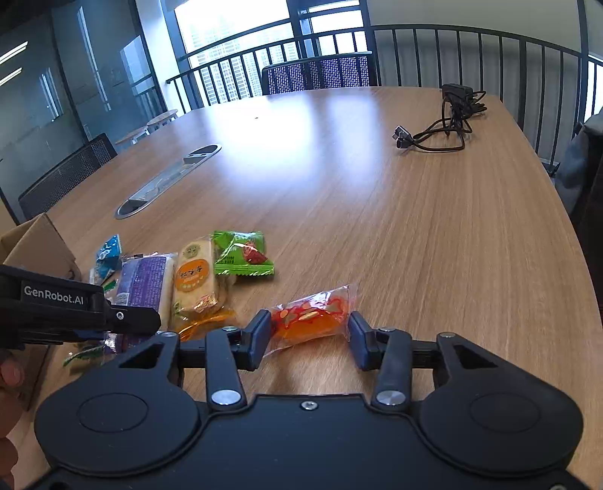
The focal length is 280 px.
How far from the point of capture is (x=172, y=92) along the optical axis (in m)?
2.040

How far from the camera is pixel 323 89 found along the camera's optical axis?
777 mm

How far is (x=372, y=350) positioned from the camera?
3.74 inches

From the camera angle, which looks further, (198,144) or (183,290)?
(198,144)

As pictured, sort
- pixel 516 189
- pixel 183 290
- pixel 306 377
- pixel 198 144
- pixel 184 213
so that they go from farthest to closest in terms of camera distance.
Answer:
1. pixel 198 144
2. pixel 184 213
3. pixel 516 189
4. pixel 183 290
5. pixel 306 377

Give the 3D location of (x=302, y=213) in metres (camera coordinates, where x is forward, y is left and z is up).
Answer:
(0.276, 0.007, 0.035)

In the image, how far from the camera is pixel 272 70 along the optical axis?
3.085 ft

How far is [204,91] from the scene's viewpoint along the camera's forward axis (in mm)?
1954

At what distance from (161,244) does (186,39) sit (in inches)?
104.28

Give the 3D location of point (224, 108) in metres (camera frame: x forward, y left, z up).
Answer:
(0.861, 0.297, 0.490)

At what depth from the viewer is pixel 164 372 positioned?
2.45 inches

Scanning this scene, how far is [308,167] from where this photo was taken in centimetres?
35.6

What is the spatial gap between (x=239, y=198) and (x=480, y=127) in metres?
0.411

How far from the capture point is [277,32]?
1.531 m

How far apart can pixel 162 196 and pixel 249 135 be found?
0.737ft

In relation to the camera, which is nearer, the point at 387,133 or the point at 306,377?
the point at 306,377

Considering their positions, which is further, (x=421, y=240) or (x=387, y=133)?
(x=387, y=133)

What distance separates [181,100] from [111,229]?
7.656 ft

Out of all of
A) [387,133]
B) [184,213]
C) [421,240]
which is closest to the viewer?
[421,240]

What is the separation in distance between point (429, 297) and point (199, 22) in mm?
2687

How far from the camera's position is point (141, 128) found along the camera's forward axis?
170.8 cm

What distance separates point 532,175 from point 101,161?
1.226 m

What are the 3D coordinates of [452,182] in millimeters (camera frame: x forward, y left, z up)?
(273, -156, 73)
